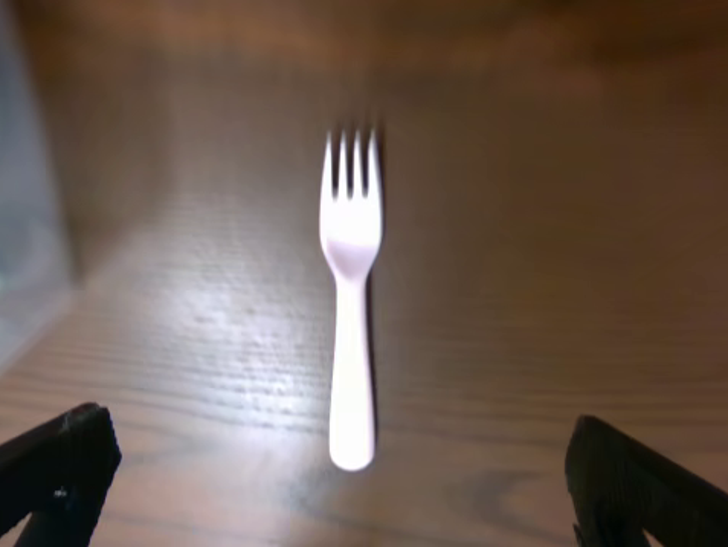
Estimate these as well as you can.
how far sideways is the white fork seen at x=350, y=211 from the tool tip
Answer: 0.6cm to the right.
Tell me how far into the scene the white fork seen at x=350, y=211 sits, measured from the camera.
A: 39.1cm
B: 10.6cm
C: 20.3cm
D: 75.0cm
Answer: C
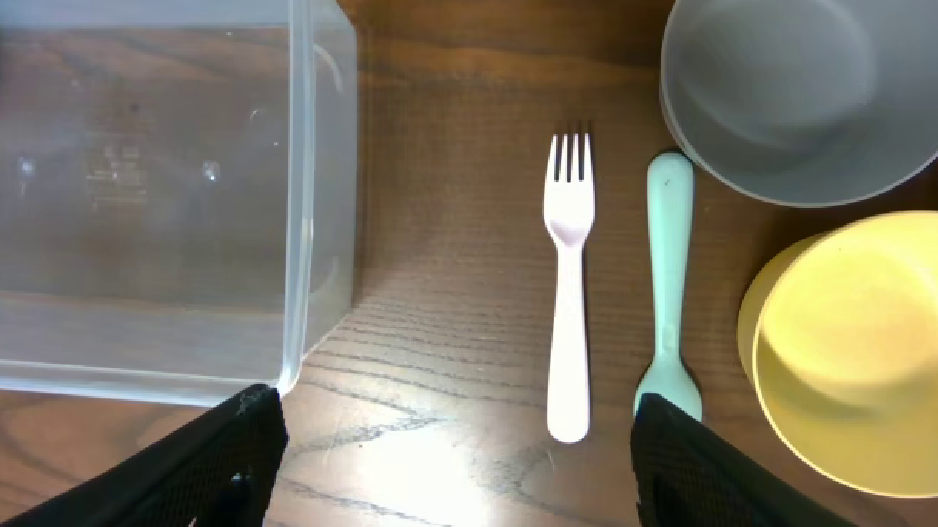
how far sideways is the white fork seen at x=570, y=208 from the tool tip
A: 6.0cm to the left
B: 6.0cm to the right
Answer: B
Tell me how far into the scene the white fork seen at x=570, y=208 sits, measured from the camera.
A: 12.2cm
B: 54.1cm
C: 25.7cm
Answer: C
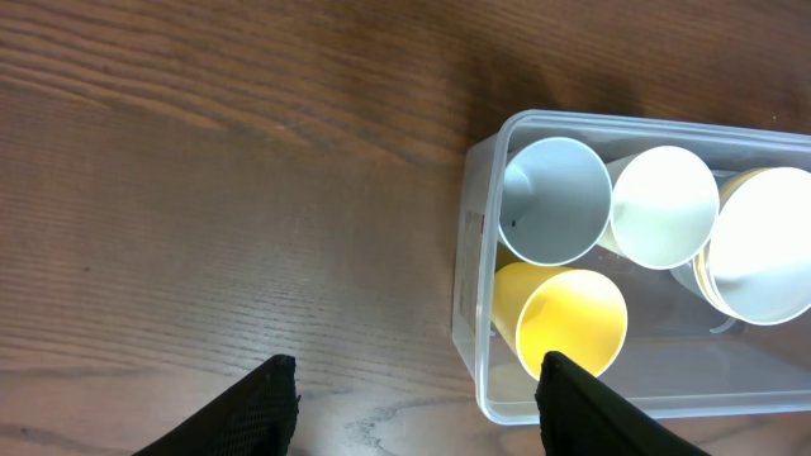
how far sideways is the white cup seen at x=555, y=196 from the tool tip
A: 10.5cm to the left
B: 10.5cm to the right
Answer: B
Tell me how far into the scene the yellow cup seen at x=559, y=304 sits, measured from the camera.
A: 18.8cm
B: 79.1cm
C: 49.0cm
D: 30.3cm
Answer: D
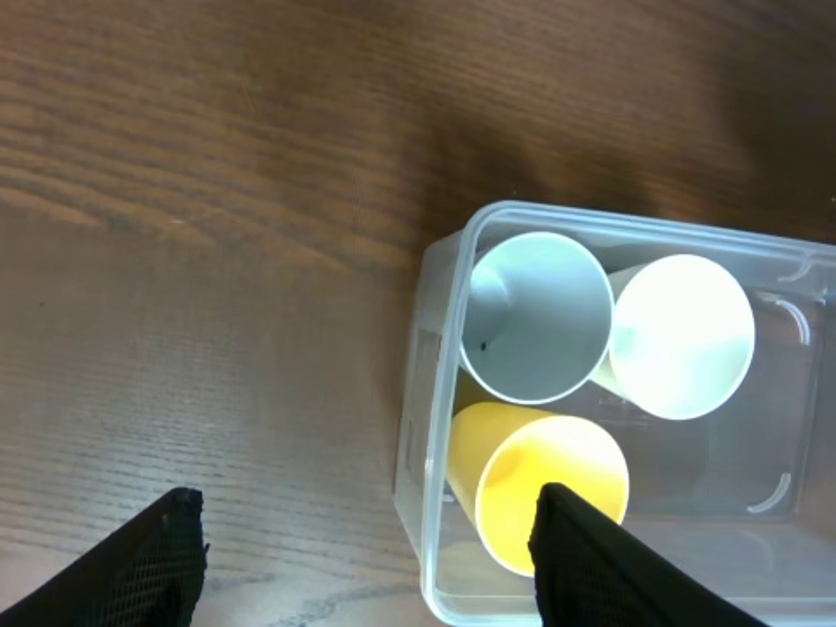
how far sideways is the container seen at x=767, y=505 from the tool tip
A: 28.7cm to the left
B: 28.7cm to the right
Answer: B
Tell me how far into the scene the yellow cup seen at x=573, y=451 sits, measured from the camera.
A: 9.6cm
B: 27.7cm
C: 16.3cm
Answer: B
